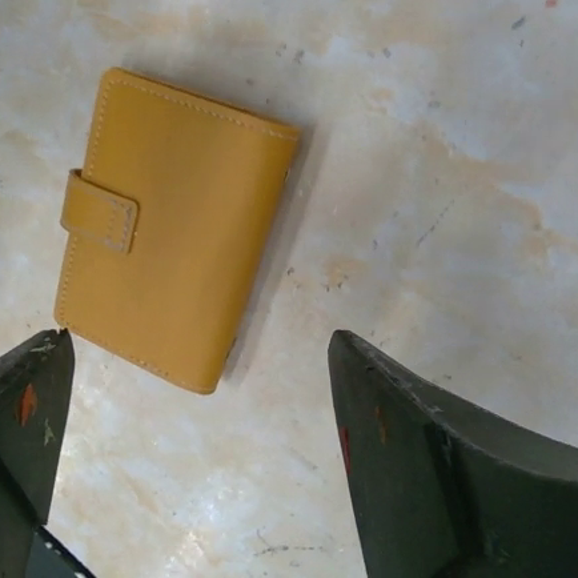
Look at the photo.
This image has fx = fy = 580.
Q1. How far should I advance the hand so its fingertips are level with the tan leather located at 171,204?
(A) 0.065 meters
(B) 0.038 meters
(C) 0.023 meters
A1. A

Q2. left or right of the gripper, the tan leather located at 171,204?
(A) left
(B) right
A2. A

